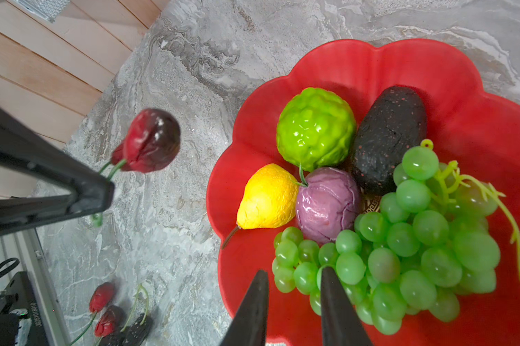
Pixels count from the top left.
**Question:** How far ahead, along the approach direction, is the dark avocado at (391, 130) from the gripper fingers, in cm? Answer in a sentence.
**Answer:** The along-axis distance from the fingertips to the dark avocado at (391, 130) works out to 9.6 cm.

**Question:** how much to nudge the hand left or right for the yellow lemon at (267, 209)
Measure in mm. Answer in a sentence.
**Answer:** The horizontal offset in the image from the tool tip to the yellow lemon at (267, 209) is 19 mm to the left.

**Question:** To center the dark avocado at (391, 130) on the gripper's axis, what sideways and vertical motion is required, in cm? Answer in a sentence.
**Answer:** To line the gripper up with the dark avocado at (391, 130) in its own frame, it should move 7.6 cm to the right and 2.1 cm up.

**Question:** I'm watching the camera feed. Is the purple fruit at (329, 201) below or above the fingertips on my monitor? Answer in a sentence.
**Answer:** The purple fruit at (329, 201) appears above the fingertips in the camera image.

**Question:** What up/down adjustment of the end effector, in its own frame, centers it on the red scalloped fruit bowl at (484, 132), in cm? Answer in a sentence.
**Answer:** For the arm to point straight at the red scalloped fruit bowl at (484, 132), its up/down shift in the tool frame is 2.3 cm up.

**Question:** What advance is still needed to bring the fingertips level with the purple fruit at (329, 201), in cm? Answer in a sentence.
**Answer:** For the fingertips to be even with the purple fruit at (329, 201), the arm must advance 7.5 cm.

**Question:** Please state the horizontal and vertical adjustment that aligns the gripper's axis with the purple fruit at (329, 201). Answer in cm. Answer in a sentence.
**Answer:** In the gripper's frame, pointing the fingers straight at the purple fruit at (329, 201) calls for a shift of 2.9 cm to the right and 2.3 cm down.

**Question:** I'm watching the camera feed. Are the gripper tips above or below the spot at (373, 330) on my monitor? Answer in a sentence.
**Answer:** The gripper tips appear above the spot at (373, 330) in the frame.

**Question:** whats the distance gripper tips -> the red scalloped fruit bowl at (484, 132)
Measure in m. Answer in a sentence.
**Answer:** The gap from the gripper tips to the red scalloped fruit bowl at (484, 132) is around 0.167 m.

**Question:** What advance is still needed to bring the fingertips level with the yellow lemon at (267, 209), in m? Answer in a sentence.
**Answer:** Looking down the gripper's axis, the fingertips are behind the yellow lemon at (267, 209) by 0.091 m.

